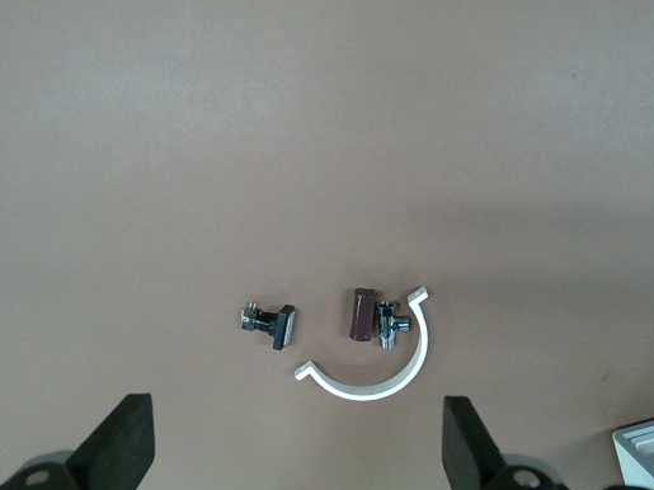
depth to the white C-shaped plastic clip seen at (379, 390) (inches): 25.2
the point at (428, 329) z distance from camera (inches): 24.9
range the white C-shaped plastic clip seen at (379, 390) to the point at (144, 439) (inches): 20.7
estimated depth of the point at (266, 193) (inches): 23.7
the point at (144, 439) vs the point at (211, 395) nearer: point at (144, 439)
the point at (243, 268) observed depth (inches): 24.5
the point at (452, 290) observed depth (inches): 24.5
